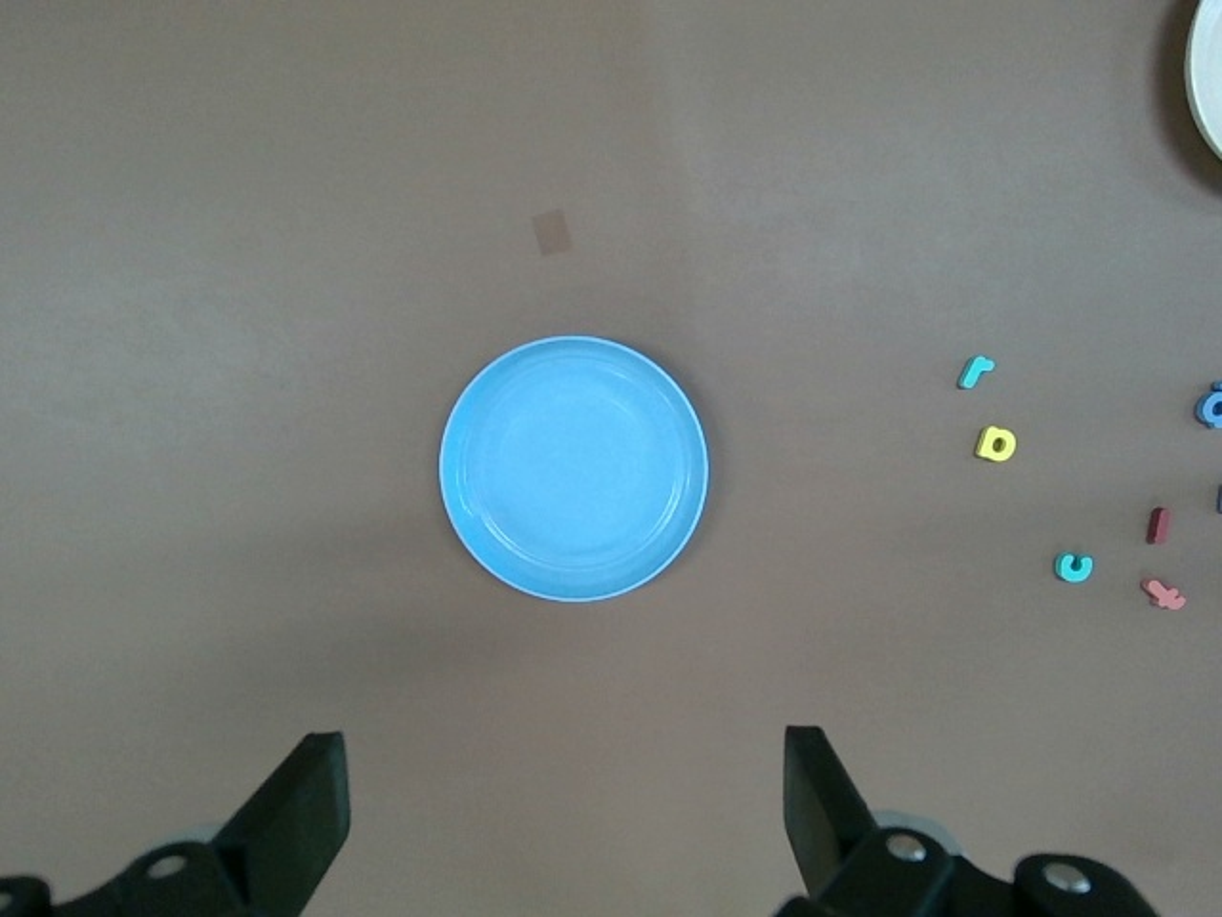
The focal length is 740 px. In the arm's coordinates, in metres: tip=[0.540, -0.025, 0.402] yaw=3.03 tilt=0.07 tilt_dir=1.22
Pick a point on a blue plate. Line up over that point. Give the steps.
Blue plate: at (575, 457)
Spot straight below the gripper: (612, 467)
Gap right in the image ≈ -0.027 m
Gap up in the image ≈ 0.008 m
Image right, in the arm's axes = (cos(yaw), sin(yaw)) = (cos(3.03), sin(3.03)) = (-0.994, 0.111)
Image up, in the arm's axes = (-sin(yaw), cos(yaw)) = (-0.111, -0.994)
Move = gap right × image right + gap up × image up = -0.027 × (-0.994, 0.111) + 0.008 × (-0.111, -0.994) = (0.026, -0.011) m
Target = tip + move = (0.540, -0.025) + (0.026, -0.011) = (0.566, -0.036) m
Length of the move = √(0.026² + (-0.011)²) = 0.028 m
Lined up already (within 0.02 m)? 0.028 ≥ 0.02, so no
